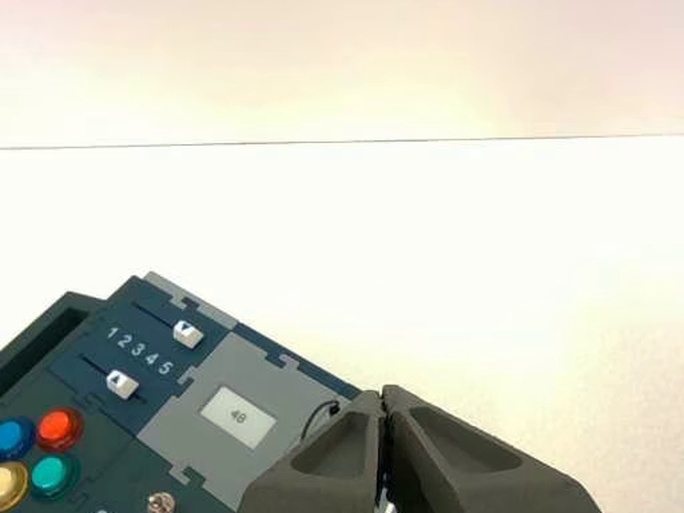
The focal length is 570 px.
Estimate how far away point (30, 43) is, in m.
0.614
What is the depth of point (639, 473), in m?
0.415
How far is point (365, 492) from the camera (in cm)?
8.1
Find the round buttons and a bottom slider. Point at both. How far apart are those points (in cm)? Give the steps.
Round buttons: at (58, 429), depth ≈ 38.1 cm
Bottom slider: at (123, 386), depth ≈ 39.2 cm
Offset in the image plane ≈ 4.9 cm
Depth offset = 39.2 - 38.1 = 1.1 cm
Straight-line distance = √(offset in the image plane² + depth offset²) = √(4.9² + 1.1²) = 5.0 cm
